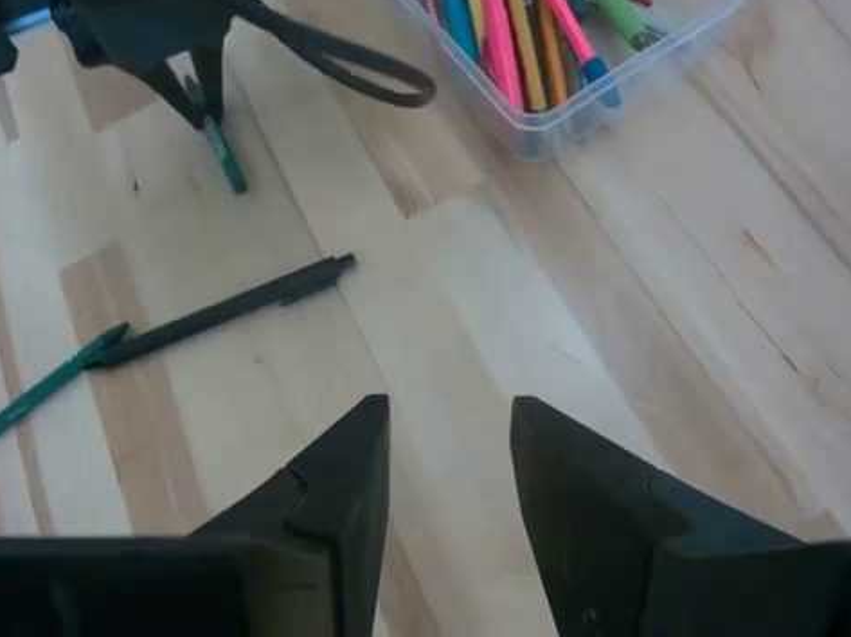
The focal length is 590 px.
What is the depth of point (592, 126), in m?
0.287
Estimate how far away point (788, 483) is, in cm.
22.9
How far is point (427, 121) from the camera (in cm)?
30.6
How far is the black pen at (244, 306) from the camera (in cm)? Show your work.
Physical span ≈ 14.3 cm
Edges: (91, 368), (355, 262)
Span in the image = sqrt((355 - 91)^2 + (368 - 262)^2) = 284 px
Distance from the camera = focal length * physical span / span in the image = 590 * 14.3 / 284 = 29.7 cm
